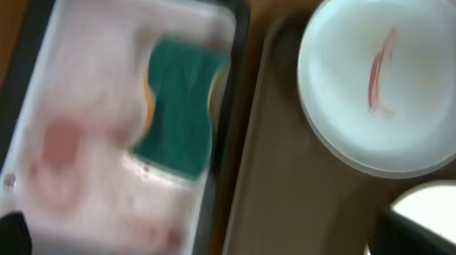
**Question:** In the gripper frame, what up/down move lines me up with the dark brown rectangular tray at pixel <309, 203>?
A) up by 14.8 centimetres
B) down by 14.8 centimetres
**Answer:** B

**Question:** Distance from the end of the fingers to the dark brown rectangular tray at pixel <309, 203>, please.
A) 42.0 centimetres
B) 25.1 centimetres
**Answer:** B

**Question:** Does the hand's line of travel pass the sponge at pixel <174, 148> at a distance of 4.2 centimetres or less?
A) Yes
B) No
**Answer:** B

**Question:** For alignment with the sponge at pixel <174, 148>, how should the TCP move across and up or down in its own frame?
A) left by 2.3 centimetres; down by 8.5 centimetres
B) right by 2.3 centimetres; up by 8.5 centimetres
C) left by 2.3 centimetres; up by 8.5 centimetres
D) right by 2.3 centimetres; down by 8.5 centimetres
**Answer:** A

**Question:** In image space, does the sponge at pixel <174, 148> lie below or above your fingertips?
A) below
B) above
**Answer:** B

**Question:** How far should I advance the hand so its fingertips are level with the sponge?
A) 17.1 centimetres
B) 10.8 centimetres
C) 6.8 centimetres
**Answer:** A

